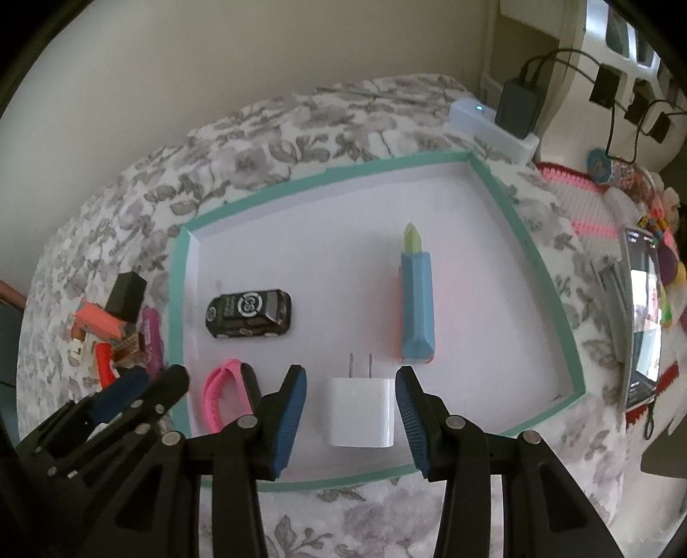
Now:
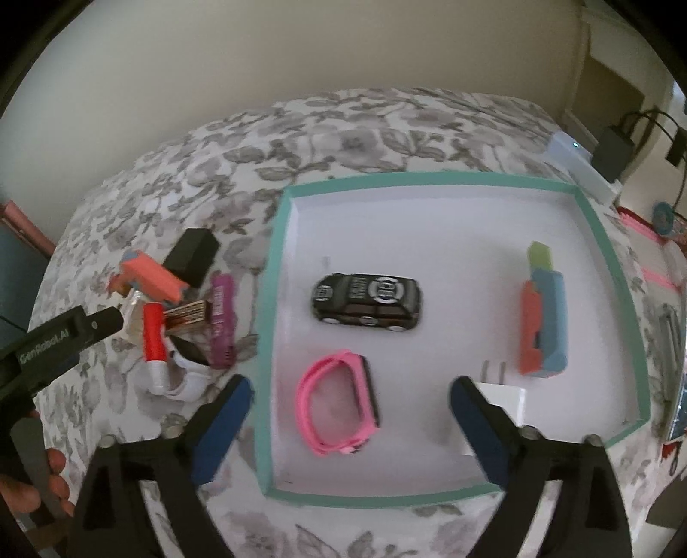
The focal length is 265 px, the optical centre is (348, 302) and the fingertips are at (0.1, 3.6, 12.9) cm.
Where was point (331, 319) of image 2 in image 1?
[221, 334]
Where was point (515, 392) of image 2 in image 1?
[378, 384]
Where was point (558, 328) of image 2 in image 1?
[416, 313]
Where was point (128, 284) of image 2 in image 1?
[83, 330]
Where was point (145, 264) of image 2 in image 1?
[91, 311]
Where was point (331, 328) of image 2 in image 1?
[225, 342]
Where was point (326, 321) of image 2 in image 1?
[219, 337]
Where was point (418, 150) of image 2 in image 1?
[304, 155]
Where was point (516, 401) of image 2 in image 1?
[381, 393]
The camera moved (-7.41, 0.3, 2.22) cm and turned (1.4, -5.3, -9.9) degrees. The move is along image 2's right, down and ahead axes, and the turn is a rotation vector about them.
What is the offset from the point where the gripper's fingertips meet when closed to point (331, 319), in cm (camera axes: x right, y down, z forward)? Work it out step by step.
Match in image 1: (221, 334)
Lens distortion: too large to triangulate
Depth by eye ≈ 17.5 cm
Right of the camera = (x − centre x) × depth / focal length = (331 − 348) × 17.5 / 265 = -1.1 cm
Down from the camera = (y − centre y) × depth / focal length = (319 − 302) × 17.5 / 265 = 1.1 cm
From the fingertips = (right, down, depth) − fingertips = (-1.1, 1.1, 17.5) − (0.1, 3.6, 12.9) = (-1.2, -2.5, 4.6) cm
Would closing now pinch that exact spot? no
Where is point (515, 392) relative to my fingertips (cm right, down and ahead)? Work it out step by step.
Match in image 1: (378, 384)
Lens distortion: too large to triangulate
Depth by eye ≈ 12.2 cm
Right of the camera ≈ 9.5 cm
Down from the camera ≈ 5.1 cm
From the fingertips = (right, down, depth) − fingertips = (9.5, 5.1, 12.2) − (0.1, 3.6, 12.9) = (9.4, 1.5, -0.7) cm
Would closing now pinch that exact spot? no
